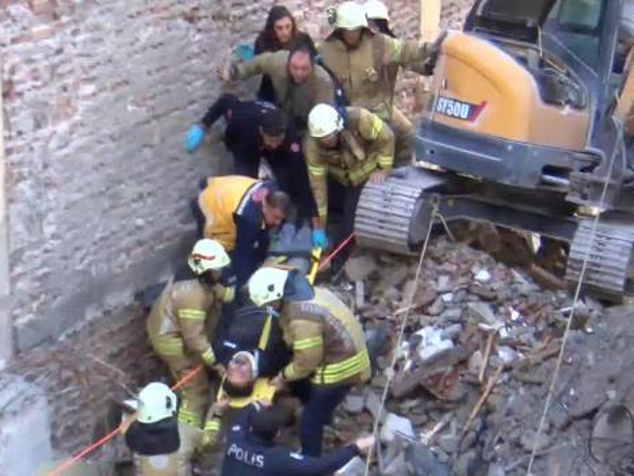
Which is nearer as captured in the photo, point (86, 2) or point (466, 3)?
point (86, 2)

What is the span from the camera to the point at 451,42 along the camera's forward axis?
11.2 metres

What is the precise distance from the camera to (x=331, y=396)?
10.3 m

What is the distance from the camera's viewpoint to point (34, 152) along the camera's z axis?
10.3 metres

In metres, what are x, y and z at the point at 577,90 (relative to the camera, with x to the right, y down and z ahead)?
(1.77, -1.00, 11.01)

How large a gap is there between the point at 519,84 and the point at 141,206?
2.79m

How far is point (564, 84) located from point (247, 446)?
3.57 m

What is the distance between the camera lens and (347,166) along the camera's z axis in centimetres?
1184

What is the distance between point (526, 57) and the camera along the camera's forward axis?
1111cm

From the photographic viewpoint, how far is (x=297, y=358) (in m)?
10.1

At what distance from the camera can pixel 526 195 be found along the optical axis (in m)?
11.6

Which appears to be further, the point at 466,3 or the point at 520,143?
the point at 466,3

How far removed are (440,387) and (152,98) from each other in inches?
113

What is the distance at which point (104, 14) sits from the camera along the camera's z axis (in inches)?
427

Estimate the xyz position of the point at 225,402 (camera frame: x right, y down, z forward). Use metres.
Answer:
(-0.57, 1.03, 10.24)

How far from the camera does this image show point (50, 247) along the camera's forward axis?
34.6 ft

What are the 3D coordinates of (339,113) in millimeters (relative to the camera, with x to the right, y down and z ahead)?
(157, -874, 11437)

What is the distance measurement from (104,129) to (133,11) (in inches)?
33.7

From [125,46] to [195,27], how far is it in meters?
0.96

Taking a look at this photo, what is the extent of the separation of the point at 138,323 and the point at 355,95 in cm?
245

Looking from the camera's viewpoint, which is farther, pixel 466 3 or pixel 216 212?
pixel 466 3
